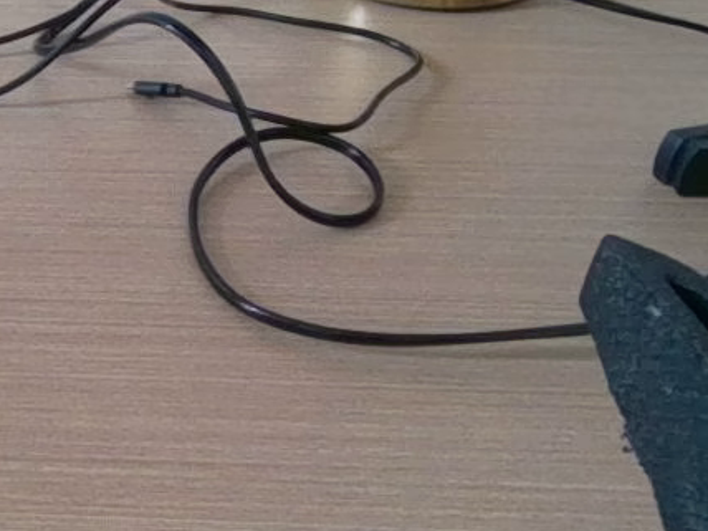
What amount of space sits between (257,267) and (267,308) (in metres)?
0.022

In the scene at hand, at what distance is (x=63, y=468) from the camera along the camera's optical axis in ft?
0.926

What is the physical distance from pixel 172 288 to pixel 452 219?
11.0 cm

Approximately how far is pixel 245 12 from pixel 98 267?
0.695ft

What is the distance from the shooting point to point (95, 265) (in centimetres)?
35.5

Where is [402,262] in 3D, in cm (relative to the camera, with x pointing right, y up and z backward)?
(1.5, 0.1, -38.1)

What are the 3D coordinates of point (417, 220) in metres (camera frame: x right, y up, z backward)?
(0.021, 0.016, -0.403)

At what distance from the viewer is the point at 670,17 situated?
1.870 feet

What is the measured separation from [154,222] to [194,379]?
8.1cm

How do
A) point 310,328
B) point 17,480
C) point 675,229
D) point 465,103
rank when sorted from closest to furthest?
point 17,480 < point 310,328 < point 675,229 < point 465,103

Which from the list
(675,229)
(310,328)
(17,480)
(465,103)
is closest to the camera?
(17,480)

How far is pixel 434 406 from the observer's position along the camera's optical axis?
32.7cm

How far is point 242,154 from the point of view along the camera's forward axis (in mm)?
424

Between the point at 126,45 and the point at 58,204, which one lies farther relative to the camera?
the point at 126,45

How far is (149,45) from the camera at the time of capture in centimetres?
49.0

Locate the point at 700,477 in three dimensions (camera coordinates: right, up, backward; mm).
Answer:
(31, -20, -108)

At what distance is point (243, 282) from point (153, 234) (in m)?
0.039

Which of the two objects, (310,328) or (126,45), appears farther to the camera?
(126,45)

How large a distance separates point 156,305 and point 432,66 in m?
0.208

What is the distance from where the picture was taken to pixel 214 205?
1.285ft

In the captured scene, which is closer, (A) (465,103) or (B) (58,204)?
(B) (58,204)

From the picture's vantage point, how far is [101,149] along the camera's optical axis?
0.414 m

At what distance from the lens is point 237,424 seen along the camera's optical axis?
0.307 metres
